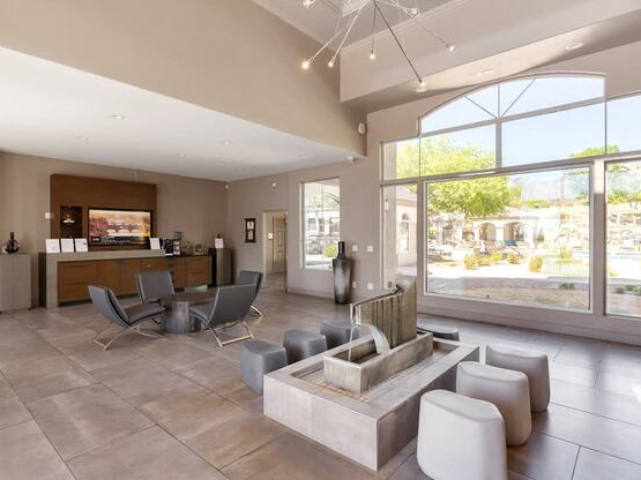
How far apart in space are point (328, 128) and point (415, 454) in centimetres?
532

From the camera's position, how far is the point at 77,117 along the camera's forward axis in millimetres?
4692

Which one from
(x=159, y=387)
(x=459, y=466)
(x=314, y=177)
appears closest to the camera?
(x=459, y=466)

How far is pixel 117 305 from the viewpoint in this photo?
4.44 m

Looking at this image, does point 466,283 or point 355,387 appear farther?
point 466,283

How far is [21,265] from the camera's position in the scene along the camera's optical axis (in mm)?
6557

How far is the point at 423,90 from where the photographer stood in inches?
241

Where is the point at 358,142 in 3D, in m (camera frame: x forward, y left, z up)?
(7.27, -0.76, 1.98)

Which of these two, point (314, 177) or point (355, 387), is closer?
point (355, 387)

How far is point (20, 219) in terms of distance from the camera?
687 centimetres

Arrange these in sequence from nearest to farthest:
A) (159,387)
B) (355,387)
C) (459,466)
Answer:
(459,466), (355,387), (159,387)

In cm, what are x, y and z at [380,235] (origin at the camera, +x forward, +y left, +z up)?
(737, -122, 8)

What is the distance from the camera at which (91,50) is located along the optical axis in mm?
3500

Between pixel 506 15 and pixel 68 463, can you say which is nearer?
pixel 68 463

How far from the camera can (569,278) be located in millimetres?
5568

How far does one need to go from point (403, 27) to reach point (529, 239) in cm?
400

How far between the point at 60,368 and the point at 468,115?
6.97m

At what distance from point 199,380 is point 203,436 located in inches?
41.4

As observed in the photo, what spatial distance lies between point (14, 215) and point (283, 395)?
727 cm

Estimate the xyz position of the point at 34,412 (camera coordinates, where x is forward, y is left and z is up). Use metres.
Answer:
(2.85, 2.39, -1.44)

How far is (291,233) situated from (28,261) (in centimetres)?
549

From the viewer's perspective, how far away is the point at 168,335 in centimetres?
510

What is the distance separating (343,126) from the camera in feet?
22.5
